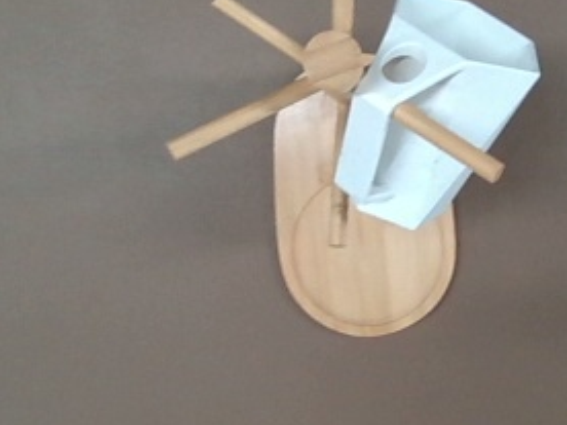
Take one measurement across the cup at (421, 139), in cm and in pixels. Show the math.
True span: about 11.9 cm
Endpoints: (387, 220), (478, 8)
Span in the image = sqrt((478 - 387)^2 + (220 - 8)^2) = 231 px
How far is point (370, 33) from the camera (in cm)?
61.4
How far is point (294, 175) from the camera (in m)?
0.615
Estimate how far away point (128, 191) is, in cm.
62.3
